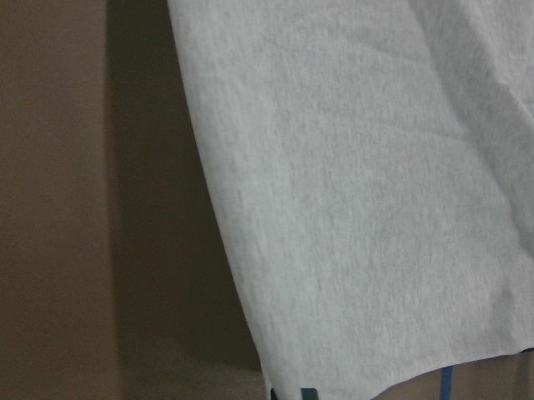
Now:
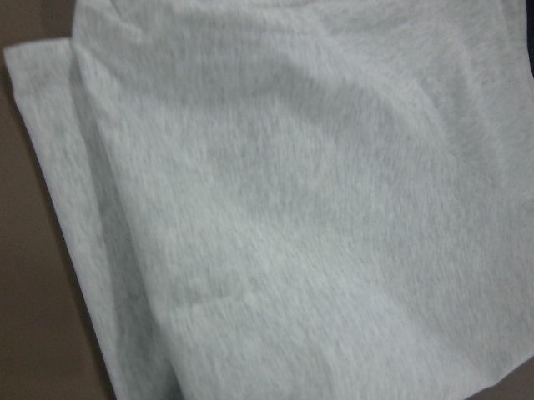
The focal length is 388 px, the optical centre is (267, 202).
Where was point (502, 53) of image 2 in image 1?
out of view
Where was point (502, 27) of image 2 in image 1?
out of view
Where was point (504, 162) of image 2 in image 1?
out of view
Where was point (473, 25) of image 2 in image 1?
out of view
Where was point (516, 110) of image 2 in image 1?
out of view
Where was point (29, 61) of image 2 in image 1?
out of view
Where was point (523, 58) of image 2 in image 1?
out of view
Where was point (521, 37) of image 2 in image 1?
out of view
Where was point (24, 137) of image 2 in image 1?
out of view
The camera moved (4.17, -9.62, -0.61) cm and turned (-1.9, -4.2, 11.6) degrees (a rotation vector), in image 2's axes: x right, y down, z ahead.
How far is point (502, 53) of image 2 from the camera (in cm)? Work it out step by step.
Match in image 1: out of view, so can't triangulate
Depth ≈ 29.1 cm
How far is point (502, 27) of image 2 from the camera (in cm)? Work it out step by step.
Match in image 1: out of view, so can't triangulate
Depth ≈ 29.2 cm
